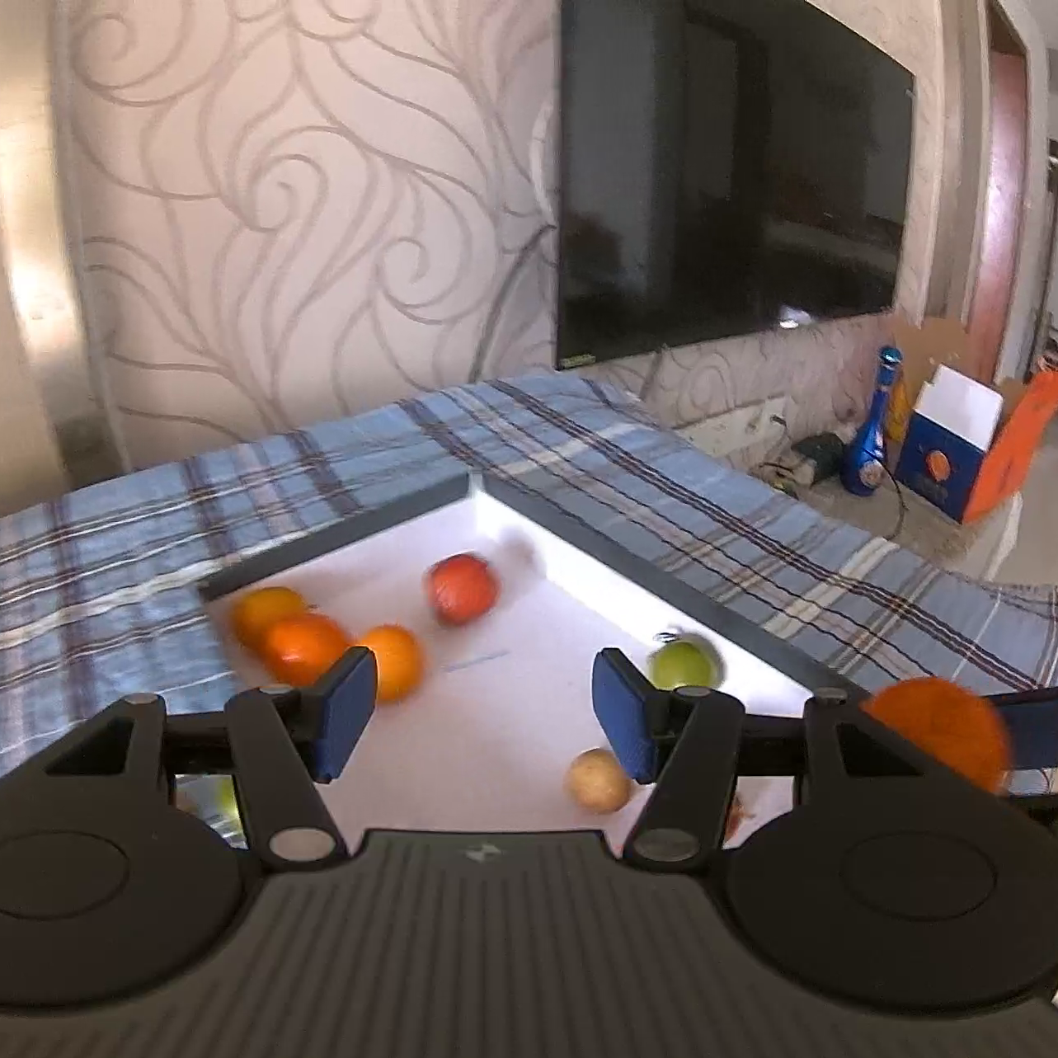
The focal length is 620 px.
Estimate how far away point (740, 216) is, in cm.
68.8
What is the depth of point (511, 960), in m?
0.041
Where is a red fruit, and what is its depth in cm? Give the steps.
Position in the image: (460, 586)
Endpoints: (428, 602), (498, 576)
Size in pixels = √((498 − 428)² + (602 − 576)²) = 75 px
True size ≈ 3.6 cm
Distance = focal length × true size ÷ size in pixels = 620 × 3.6 ÷ 75 = 29.8 cm
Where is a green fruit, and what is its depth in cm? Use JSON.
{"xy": [685, 663], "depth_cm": 23.8}
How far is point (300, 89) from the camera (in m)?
0.444
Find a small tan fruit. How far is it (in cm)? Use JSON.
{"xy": [598, 779], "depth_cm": 19.9}
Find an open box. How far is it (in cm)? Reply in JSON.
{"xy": [957, 446], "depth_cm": 99.4}
